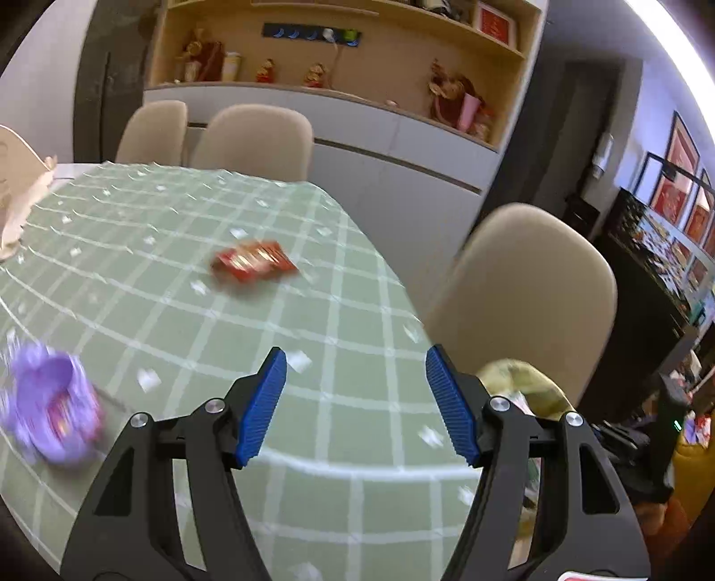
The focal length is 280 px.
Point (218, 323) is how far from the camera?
It's about 18.8 centimetres away.

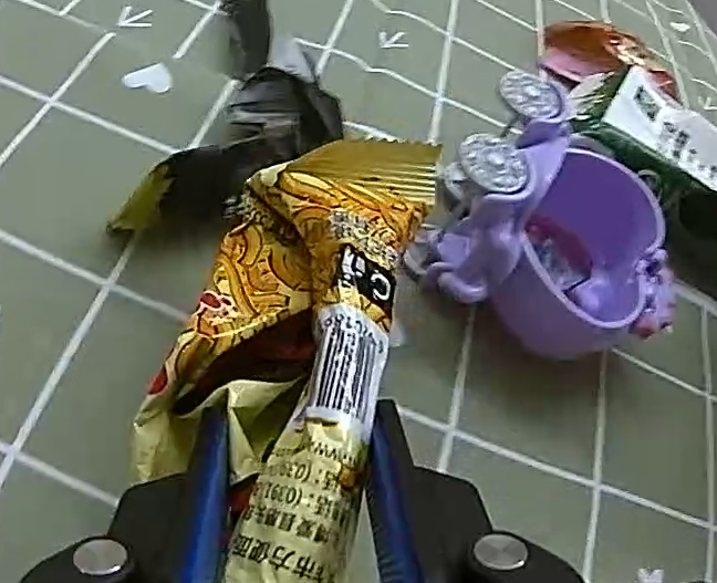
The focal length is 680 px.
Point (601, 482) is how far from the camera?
It's about 18.0 centimetres away.

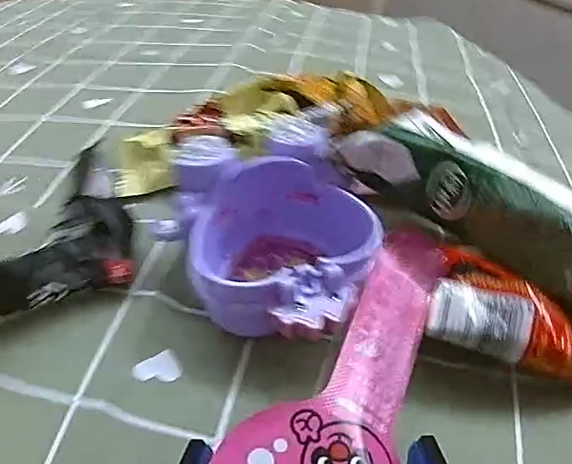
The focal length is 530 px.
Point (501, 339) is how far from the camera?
It's about 15.5 centimetres away.

